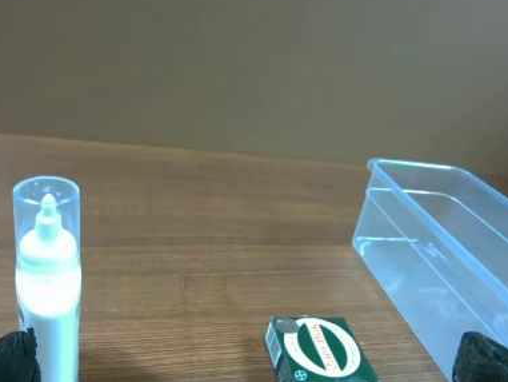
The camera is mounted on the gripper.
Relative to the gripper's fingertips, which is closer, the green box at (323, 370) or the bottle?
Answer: bottle
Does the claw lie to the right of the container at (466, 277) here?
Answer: No.
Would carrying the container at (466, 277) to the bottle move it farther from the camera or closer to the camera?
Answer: closer
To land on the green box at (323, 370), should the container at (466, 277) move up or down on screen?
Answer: down
